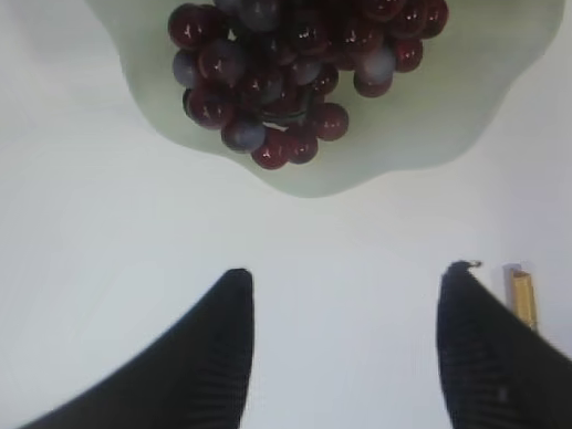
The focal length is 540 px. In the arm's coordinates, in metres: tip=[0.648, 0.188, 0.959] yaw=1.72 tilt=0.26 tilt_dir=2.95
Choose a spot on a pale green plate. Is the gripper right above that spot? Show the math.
Pale green plate: at (480, 82)
Where the gripper would land: (315, 182)
Offset right in the picture ≈ 0.080 m
Offset up in the picture ≈ 0.053 m
Picture right, in the arm's axes = (cos(yaw), sin(yaw)) = (cos(1.72), sin(1.72)) = (-0.149, 0.989)
Picture up, in the arm's axes = (-sin(yaw), cos(yaw)) = (-0.989, -0.149)
Move = offset right × picture right + offset up × picture up = 0.080 × (-0.149, 0.989) + 0.053 × (-0.989, -0.149) = (-0.064, 0.071) m
Goal = tip + move = (0.648, 0.188) + (-0.064, 0.071) = (0.584, 0.259) m
Length of the move = √((-0.064)² + 0.071²) = 0.096 m
Lined up (within 0.02 m)? 0.096 ≥ 0.02, so no
